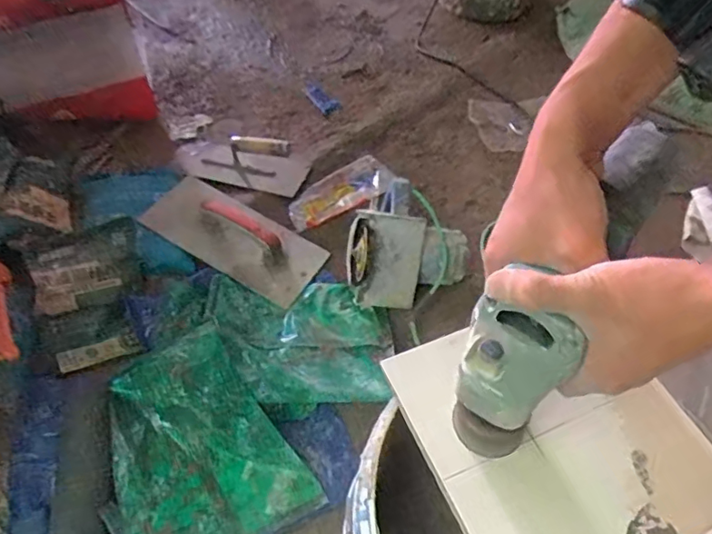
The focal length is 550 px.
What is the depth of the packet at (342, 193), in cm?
109.9
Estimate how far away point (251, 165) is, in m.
1.07
